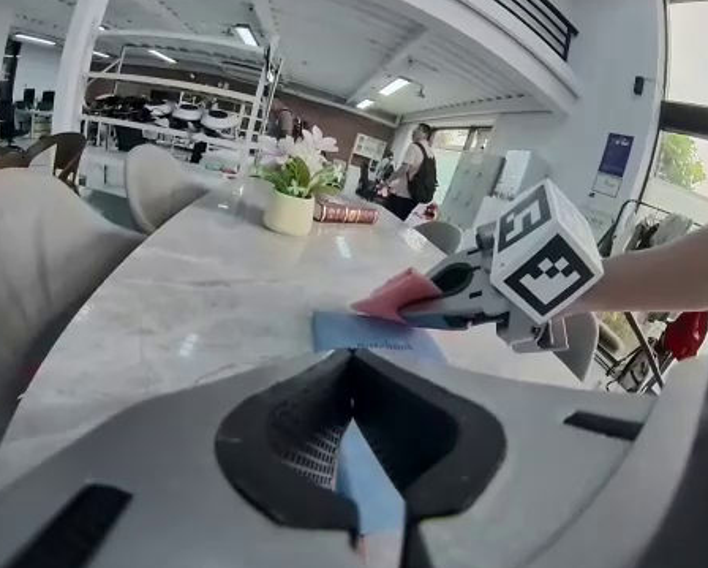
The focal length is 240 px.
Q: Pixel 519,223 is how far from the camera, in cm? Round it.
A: 16 cm
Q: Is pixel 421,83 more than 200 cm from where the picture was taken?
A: yes
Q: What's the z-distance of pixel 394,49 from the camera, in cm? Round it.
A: 235 cm
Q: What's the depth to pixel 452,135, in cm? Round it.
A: 395 cm
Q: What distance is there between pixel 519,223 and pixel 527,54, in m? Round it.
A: 3.10 m
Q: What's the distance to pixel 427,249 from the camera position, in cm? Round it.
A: 69 cm
